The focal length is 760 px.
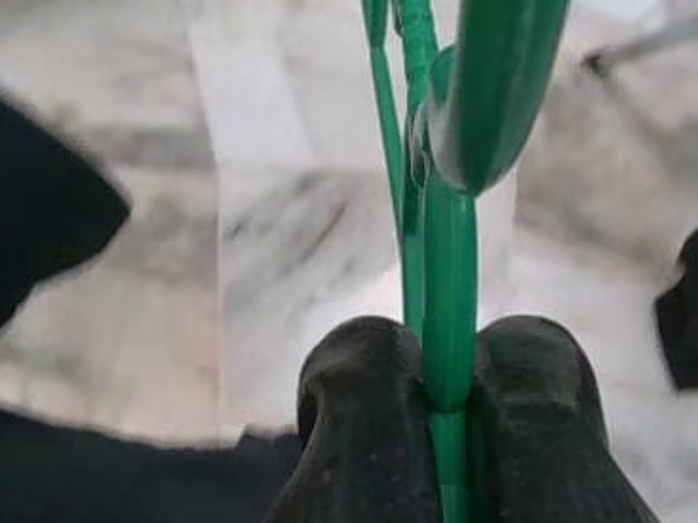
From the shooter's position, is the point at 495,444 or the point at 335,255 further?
the point at 335,255

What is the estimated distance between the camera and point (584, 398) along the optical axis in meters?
0.077

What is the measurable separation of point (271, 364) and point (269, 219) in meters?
0.169

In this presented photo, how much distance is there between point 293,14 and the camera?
3.230ft

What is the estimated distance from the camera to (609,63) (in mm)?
898

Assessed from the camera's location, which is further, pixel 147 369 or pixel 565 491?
pixel 147 369

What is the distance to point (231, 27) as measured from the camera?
98.4 centimetres

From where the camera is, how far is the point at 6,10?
3.364 ft

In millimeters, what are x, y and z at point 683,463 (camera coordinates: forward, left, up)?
(689, -315, -189)

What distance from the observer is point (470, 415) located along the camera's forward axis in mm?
80

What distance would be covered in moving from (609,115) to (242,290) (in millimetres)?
460

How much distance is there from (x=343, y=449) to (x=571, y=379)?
0.027m

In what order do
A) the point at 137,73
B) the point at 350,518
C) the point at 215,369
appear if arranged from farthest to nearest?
the point at 137,73, the point at 215,369, the point at 350,518

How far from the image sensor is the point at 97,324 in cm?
82.7

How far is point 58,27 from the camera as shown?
1005mm

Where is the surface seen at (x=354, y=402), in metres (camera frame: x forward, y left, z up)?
(0.075, -0.001, -0.014)

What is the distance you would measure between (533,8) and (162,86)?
3.090 ft

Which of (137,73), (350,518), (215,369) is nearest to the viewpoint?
(350,518)

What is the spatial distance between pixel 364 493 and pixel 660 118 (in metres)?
0.903

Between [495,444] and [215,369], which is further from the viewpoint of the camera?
[215,369]

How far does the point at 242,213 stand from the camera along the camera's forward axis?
2.850 feet

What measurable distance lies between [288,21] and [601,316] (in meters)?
0.527

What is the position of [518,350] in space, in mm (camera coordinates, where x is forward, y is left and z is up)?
(83, -19, -10)
